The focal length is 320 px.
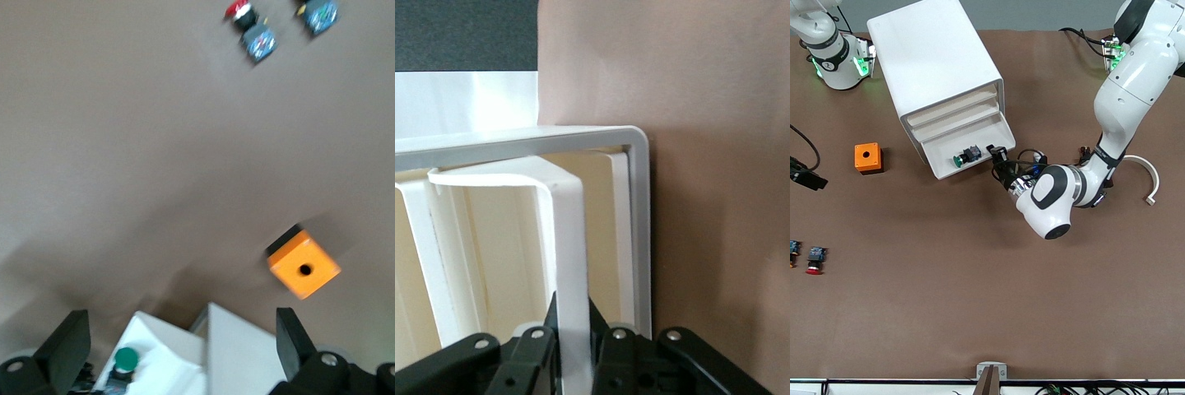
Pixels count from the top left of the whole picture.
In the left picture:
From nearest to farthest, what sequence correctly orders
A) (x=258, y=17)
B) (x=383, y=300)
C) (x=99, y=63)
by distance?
(x=258, y=17), (x=99, y=63), (x=383, y=300)

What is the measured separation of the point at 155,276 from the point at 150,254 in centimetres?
4.6

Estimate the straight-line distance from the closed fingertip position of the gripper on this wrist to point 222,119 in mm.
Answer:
361

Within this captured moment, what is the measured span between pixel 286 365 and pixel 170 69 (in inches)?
16.55

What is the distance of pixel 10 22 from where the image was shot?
1.482ft

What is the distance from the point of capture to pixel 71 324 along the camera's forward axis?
0.13 meters

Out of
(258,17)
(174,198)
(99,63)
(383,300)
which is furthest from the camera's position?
(383,300)

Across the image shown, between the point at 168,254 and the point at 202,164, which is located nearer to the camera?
the point at 202,164

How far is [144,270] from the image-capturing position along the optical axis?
563mm

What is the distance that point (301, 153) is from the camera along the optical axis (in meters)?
0.48

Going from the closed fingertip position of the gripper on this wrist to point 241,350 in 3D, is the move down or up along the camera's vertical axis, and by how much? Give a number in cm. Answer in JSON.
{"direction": "down", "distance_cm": 17.8}

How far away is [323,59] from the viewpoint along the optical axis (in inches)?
17.39

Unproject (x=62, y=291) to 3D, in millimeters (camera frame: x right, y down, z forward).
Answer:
(-249, 173, 586)

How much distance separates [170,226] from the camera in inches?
21.07

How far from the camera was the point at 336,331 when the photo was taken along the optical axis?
58.2 centimetres

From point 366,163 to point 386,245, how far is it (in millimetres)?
150

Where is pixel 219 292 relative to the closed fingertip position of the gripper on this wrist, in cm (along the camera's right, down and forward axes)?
(4.7, 11.0, 40.5)

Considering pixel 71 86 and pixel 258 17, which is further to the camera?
pixel 71 86

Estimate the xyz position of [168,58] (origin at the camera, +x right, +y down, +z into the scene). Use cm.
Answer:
(-4.1, -19.9, 45.3)

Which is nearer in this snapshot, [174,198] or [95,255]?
[174,198]

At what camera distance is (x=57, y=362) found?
11.8 centimetres

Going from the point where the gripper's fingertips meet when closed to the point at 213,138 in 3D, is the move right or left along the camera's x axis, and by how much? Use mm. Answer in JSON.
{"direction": "right", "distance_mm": 32}

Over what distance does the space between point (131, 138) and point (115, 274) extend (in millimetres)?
244

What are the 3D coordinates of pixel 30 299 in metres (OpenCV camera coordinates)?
(-0.311, 0.192, 0.596)

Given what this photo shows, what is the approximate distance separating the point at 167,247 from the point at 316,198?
26.0 centimetres

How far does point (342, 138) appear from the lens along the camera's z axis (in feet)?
1.55

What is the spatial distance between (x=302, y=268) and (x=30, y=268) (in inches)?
18.55
